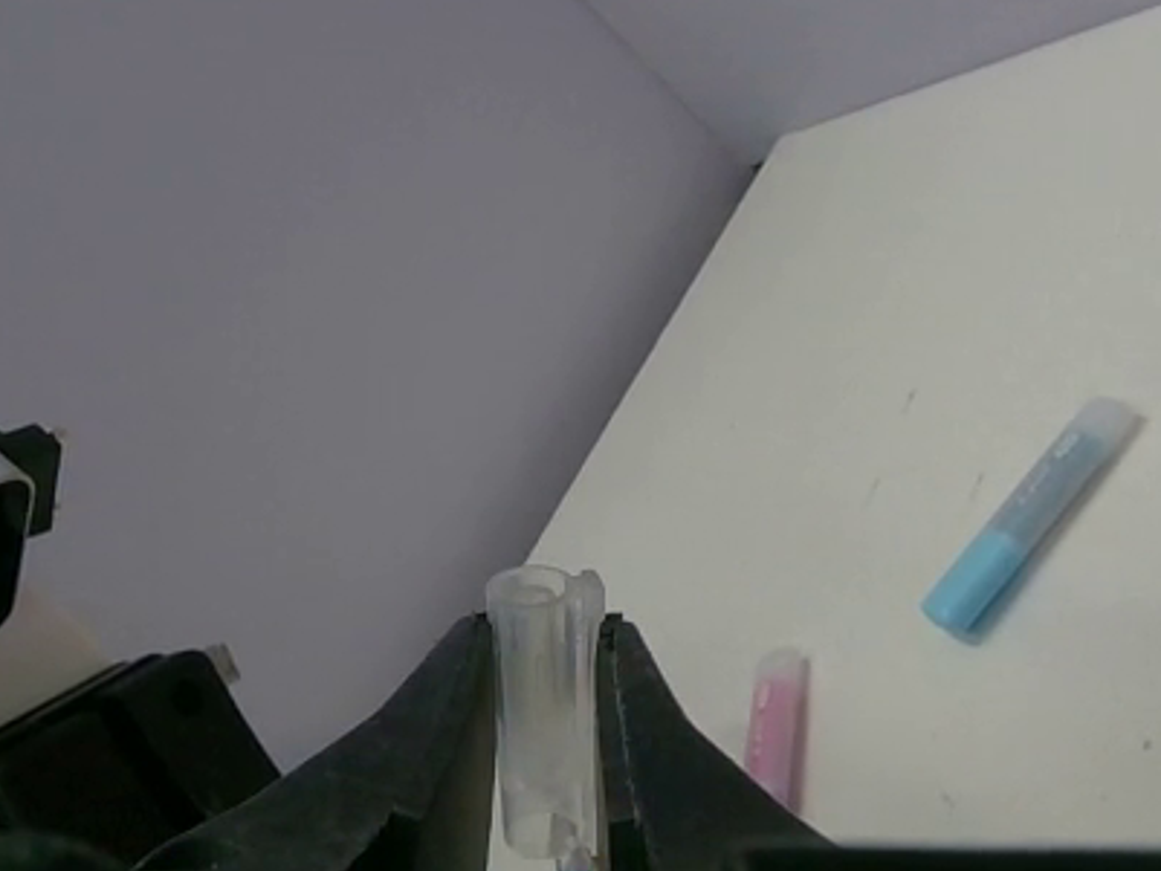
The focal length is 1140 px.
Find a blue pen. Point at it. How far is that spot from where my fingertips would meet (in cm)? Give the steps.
Where the fingertips would meet: at (545, 650), depth ~ 14.9 cm
Blue pen: at (1101, 426), depth ~ 46.7 cm
Ahead = object depth - fingertip depth = 46.7 - 14.9 = 31.8 cm
Right of the fingertips ~ 21.7 cm
Down from the fingertips ~ -5.1 cm
Distance = sqrt(ahead**2 + right**2 + down**2) = sqrt(31.8**2 + 21.7**2 + (-5.1)**2) = 38.8 cm
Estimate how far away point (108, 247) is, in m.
0.724
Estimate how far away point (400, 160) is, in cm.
81.5
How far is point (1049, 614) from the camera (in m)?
0.443
